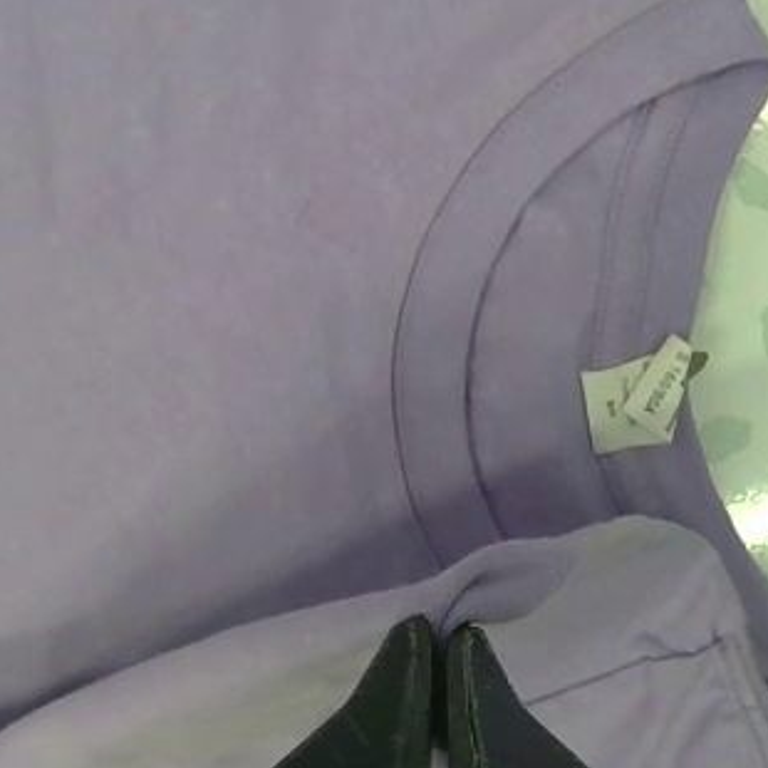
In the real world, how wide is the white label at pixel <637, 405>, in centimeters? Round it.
3 cm

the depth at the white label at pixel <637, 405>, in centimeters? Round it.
26 cm

